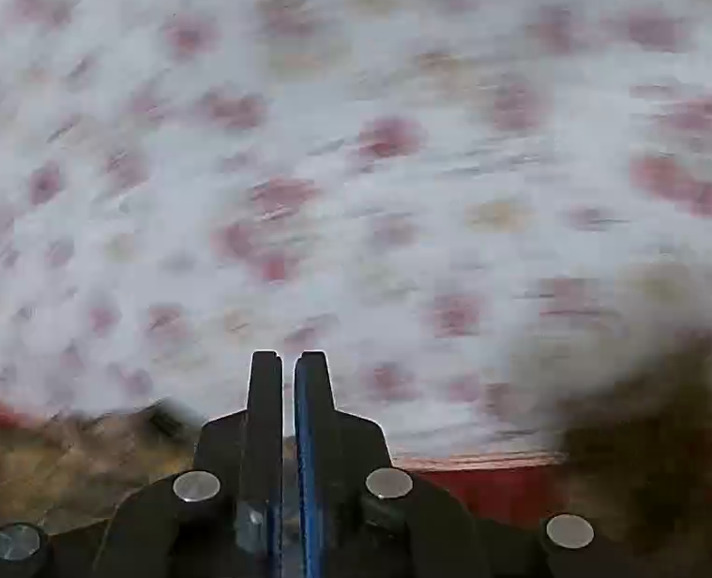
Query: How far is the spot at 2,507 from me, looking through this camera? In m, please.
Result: About 0.368 meters.
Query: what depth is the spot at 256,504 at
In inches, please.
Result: About 3.0 inches.
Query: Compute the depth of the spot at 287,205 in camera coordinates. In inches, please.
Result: About 13.4 inches.
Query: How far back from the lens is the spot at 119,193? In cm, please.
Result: About 36.5 centimeters.
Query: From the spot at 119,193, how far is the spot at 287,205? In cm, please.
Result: About 12.3 centimeters.
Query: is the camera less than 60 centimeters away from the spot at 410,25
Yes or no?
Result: Yes.
